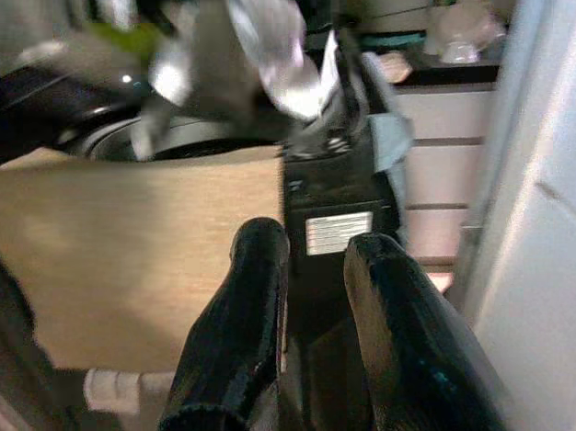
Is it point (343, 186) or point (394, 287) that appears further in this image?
point (343, 186)

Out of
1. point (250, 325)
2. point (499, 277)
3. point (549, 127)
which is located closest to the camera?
point (250, 325)

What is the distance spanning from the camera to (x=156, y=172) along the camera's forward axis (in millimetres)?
339

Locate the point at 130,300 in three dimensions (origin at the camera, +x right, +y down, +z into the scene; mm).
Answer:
(-174, 94, 411)

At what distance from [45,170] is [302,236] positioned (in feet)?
0.82

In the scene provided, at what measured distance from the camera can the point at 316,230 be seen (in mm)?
371

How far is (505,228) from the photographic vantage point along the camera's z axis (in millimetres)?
311

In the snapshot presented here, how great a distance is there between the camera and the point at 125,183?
34.5 cm

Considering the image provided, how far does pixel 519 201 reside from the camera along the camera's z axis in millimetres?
290

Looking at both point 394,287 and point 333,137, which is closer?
point 394,287

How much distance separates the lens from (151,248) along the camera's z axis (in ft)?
1.23

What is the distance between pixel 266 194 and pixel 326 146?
0.07 metres

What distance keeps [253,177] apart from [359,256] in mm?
250

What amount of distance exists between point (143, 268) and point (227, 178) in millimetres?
141

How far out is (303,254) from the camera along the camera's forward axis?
38.3cm

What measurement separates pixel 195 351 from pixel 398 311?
0.116 ft

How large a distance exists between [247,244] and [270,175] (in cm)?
25.1

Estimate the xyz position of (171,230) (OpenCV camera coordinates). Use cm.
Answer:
(-11.4, 1.4, 36.5)

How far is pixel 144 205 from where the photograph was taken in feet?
1.16

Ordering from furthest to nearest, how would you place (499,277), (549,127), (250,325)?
(499,277) > (549,127) > (250,325)

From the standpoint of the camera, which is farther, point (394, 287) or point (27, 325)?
point (27, 325)

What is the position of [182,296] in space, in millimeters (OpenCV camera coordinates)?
(-113, 87, 403)

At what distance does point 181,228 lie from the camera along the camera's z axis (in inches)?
14.32
